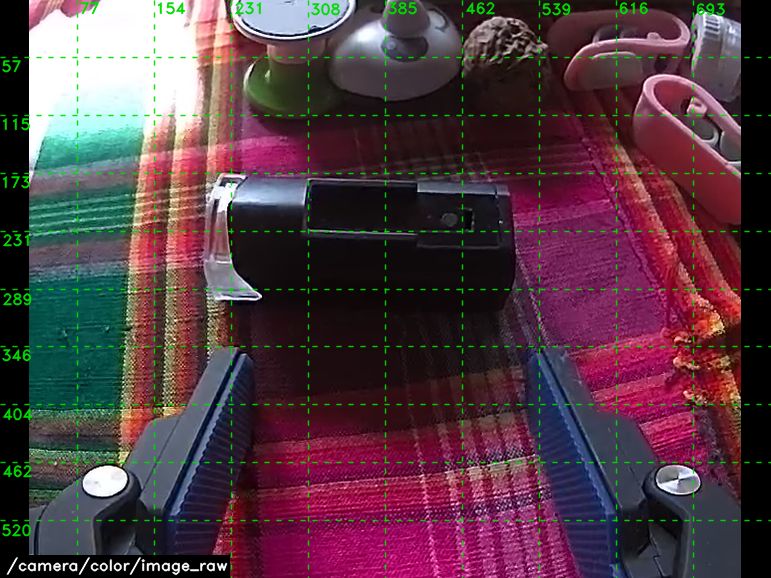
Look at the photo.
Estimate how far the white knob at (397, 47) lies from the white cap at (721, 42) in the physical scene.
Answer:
10.3 cm
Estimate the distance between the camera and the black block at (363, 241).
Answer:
12.2 cm
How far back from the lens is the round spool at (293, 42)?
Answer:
14.4 cm
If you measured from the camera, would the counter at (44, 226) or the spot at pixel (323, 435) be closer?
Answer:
the spot at pixel (323, 435)
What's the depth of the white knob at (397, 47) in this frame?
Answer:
15.8 cm
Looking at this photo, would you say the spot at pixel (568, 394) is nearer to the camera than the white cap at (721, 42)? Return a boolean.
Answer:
true
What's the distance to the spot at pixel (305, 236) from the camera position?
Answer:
12.2 cm
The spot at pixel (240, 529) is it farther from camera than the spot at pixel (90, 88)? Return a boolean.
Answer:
false
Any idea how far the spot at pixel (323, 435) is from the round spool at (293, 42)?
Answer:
9.5 cm
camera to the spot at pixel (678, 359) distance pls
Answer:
12.9 cm
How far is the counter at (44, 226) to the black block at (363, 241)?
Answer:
9.5 cm
